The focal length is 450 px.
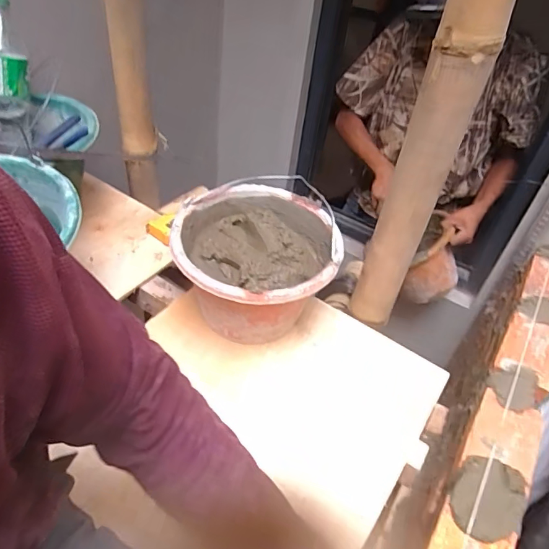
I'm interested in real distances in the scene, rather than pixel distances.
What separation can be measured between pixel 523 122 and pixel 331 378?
0.909m

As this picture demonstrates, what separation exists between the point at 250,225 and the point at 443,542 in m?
0.513

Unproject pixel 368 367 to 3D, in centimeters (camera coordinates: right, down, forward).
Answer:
(14.1, 14.0, 69.5)

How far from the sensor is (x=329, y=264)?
612 millimetres

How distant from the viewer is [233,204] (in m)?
0.733

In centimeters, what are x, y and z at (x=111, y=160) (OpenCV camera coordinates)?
(-33.5, -23.6, 90.6)

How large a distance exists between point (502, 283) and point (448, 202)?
0.927ft

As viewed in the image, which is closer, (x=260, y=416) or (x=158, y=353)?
(x=158, y=353)

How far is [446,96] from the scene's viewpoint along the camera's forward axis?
52.3 cm

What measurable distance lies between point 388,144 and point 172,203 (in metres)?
0.648

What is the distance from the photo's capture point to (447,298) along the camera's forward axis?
1.348 metres

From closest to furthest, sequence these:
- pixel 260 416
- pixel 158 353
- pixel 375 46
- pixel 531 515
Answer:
pixel 158 353, pixel 260 416, pixel 375 46, pixel 531 515

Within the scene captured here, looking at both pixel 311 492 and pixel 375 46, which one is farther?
pixel 375 46

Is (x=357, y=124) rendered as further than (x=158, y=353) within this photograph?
Yes

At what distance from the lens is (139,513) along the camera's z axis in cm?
51.5

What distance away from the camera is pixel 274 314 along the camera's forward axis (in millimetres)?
636

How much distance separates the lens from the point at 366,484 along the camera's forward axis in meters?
0.593

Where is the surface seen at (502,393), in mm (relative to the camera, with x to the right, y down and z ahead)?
(407, 211, 837)

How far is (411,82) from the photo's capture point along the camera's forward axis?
1.200 meters

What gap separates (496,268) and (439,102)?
821 millimetres

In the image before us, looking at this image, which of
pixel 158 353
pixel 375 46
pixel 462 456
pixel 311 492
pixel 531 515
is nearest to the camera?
pixel 158 353

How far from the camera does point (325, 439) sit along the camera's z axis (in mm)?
637

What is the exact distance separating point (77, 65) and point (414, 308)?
100.7cm
